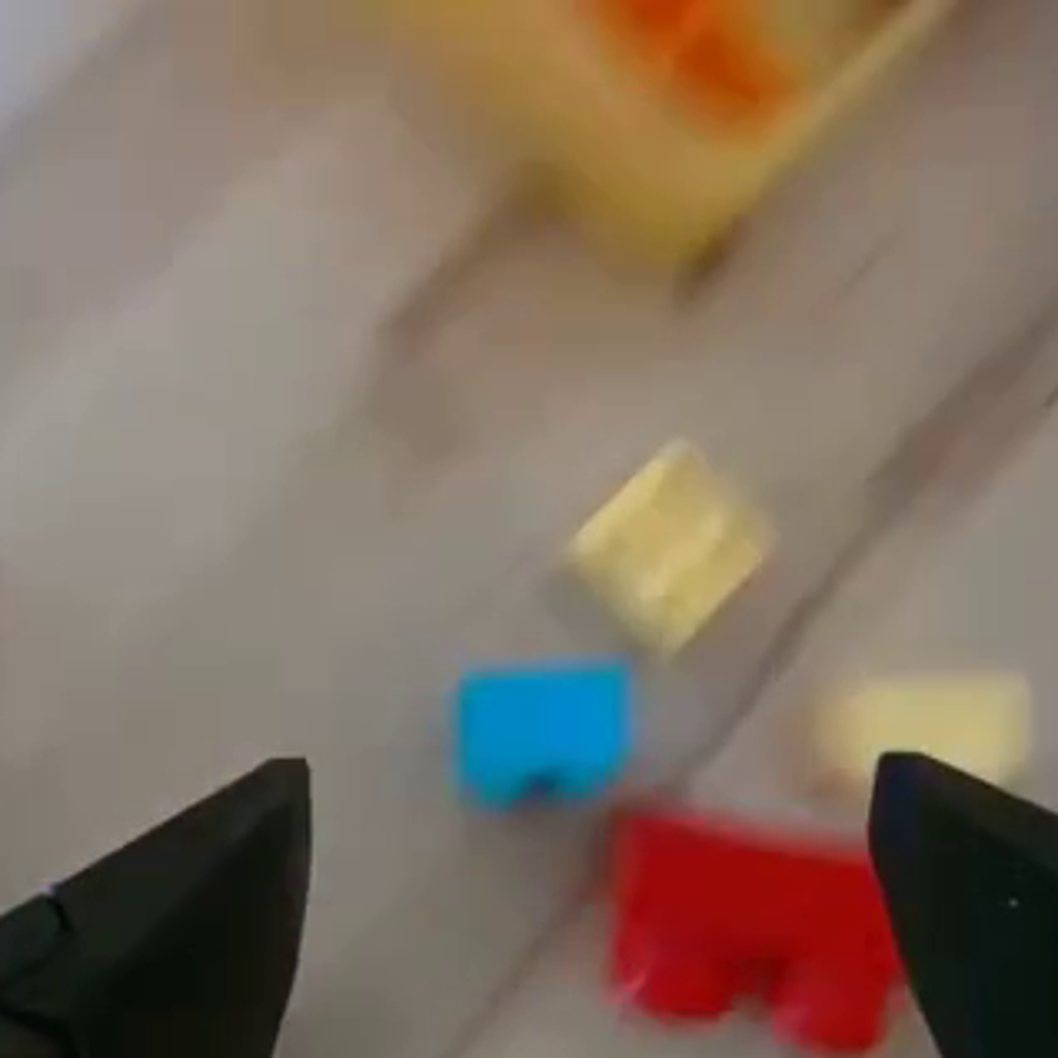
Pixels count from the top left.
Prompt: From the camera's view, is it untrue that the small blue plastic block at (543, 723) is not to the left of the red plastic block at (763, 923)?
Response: yes

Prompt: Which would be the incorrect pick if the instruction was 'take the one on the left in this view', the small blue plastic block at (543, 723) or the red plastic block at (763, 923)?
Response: the red plastic block

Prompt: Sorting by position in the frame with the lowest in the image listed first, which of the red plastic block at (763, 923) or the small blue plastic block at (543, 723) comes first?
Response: the red plastic block

